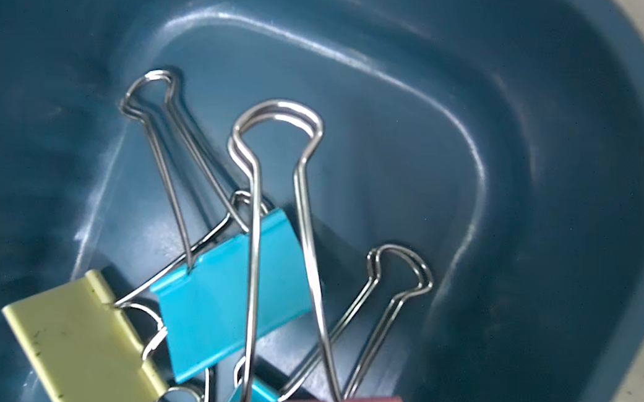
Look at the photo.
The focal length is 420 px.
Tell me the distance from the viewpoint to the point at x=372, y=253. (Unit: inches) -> 5.8 in
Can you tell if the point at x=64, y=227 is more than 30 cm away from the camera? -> no
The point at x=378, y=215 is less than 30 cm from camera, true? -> yes
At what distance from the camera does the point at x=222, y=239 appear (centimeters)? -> 15.2 cm
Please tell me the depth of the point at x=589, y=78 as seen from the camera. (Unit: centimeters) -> 9.0 cm
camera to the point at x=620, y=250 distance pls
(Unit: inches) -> 3.5 in
